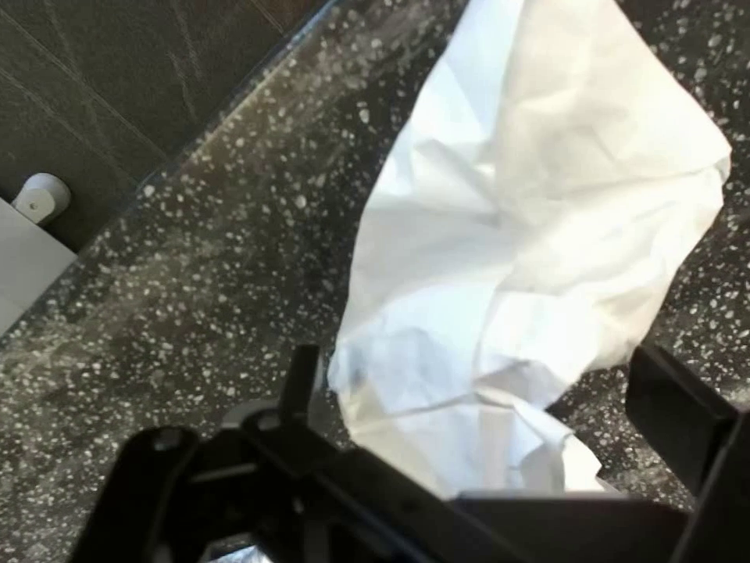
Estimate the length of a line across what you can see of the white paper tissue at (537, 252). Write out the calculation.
Real size ≈ 8.6 cm
Edge pixels: (377, 181), (658, 307)
Size in pixels = sqrt((658 - 377)^2 + (307 - 181)^2) = 308 px
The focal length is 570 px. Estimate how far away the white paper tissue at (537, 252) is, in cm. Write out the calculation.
Distance = focal length * real size / size in pixels = 570 * 8.6 / 308 = 15.9 cm
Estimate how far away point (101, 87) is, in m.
0.969
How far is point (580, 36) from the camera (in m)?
0.134
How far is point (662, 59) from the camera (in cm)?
15.3
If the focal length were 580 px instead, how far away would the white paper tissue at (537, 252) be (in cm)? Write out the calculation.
Distance = focal length * real size / size in pixels = 580 * 8.6 / 308 = 16.2 cm
